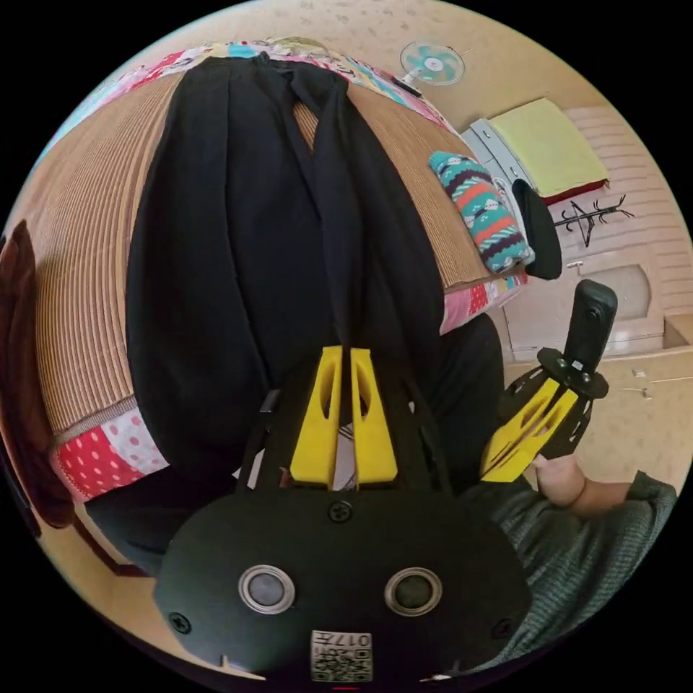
Input: What's the camera depth reading for point 441,208? Use cm.
Output: 38.6
Input: Can you estimate how far point 441,208 is from point 458,341? Use cm.
Output: 32.7
Input: Where along the depth axis is point 458,341, counting from the camera? Use cm.
Output: 44.2
Input: Check whether the distance from the camera to point 485,357 is below 20 centimeters.
Output: no
Input: distance from camera to point 468,333? Use cm.
Output: 44.5
